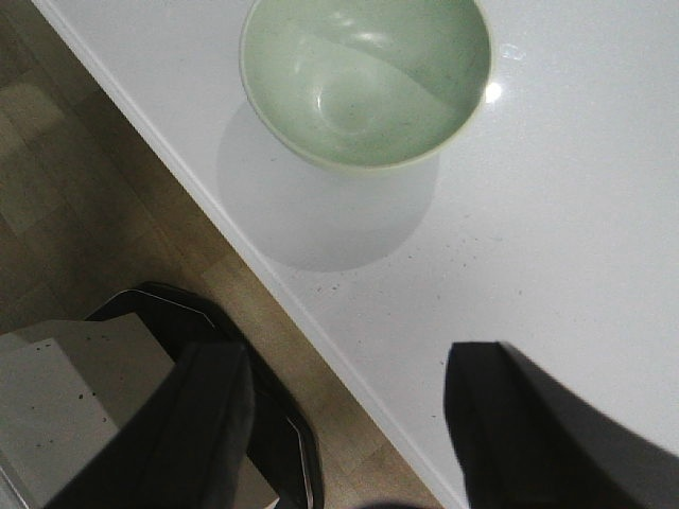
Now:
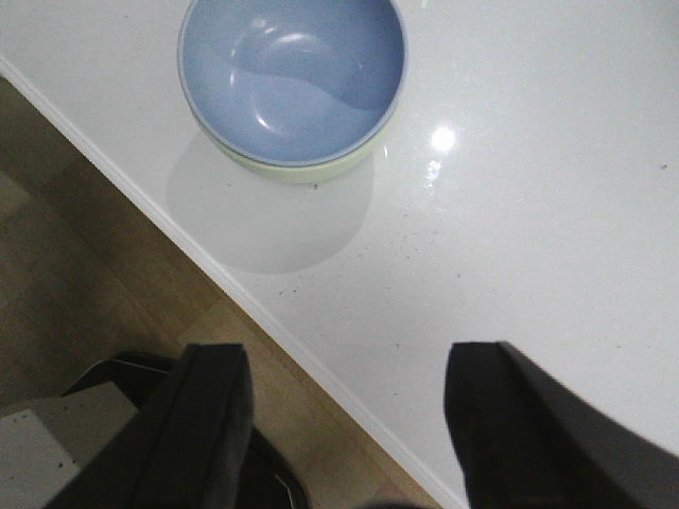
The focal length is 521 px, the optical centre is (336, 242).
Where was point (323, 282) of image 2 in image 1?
[368, 283]
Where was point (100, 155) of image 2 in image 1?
[137, 112]
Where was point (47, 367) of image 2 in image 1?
[72, 288]
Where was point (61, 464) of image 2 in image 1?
[81, 396]
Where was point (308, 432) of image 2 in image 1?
[321, 380]
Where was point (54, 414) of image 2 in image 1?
[77, 346]
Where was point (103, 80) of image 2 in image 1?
[144, 24]
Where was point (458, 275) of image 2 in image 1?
[519, 291]
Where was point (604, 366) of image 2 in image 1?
[668, 411]
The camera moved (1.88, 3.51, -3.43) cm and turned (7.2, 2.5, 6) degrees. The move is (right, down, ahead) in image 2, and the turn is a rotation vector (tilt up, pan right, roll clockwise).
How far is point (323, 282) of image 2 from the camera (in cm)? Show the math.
Same point in image 1: (368, 283)
Lens distortion: small
Corrected for the turn = (368, 283) rotated by (-7.2, -2.5, -6) degrees = (353, 347)
Disparity in y = 347 - 282 = 65 px
Pixels from centre = 347 - 242 = 105 px
Depth = (focal length · move down - pixels from centre · move ahead) / disparity = (521 · 3.51 - 105 · (-3.43)) / 65 = (1828.71 - (-360.15)) / 65 = 2188.86 / 65 = 33.7 cm
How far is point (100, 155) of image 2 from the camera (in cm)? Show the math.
Same point in image 1: (137, 112)
Lens distortion: small
Corrected for the turn = (137, 112) rotated by (-7.2, -2.5, -6) degrees = (106, 200)
Disparity in y = 200 - 155 = 45 px
Pixels from centre = 200 - 242 = -42 px
Depth = (focal length · move down - pixels from centre · move ahead) / disparity = (521 · 3.51 - (-42) · (-3.43)) / 45 = (1828.71 - 144.06) / 45 = 1684.65 / 45 = 37.4 cm
